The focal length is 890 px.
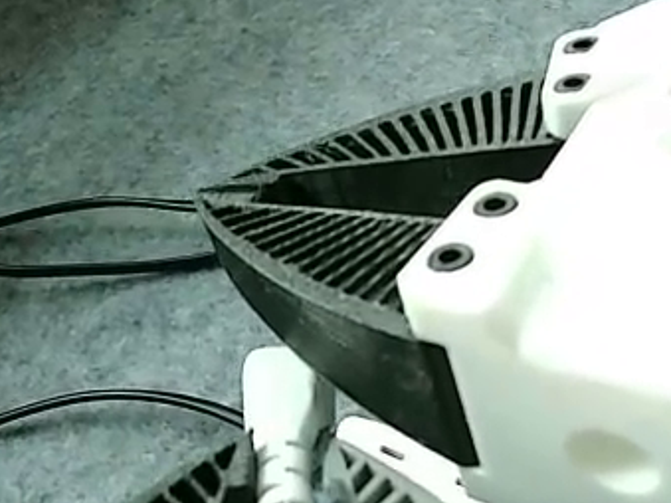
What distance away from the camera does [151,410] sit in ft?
0.932

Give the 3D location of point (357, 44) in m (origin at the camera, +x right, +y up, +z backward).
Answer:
(0.009, 0.090, -0.402)

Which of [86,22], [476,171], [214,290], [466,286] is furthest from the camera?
[86,22]

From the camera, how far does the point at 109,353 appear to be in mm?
302

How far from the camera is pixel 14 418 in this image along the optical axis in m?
0.284

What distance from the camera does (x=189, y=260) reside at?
1.061ft

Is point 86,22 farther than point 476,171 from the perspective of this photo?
Yes

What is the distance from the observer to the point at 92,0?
462 mm

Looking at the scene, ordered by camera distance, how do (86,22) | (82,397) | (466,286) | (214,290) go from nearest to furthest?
(466,286) < (82,397) < (214,290) < (86,22)

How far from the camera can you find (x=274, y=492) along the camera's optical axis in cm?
12.6

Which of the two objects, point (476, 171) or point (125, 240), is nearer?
point (476, 171)

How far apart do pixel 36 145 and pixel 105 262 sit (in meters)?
0.085

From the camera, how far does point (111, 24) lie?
1.459 ft

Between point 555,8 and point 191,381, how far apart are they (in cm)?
23.1

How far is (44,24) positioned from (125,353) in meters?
0.224

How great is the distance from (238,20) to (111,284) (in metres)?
0.163

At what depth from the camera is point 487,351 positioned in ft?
0.355

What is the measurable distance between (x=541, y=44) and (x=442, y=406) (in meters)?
0.290

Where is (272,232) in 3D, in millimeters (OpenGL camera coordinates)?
(-10, 3, -147)

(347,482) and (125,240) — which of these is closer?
(347,482)

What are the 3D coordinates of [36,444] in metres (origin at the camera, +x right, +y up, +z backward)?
(-0.096, -0.062, -0.281)

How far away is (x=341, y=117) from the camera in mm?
370
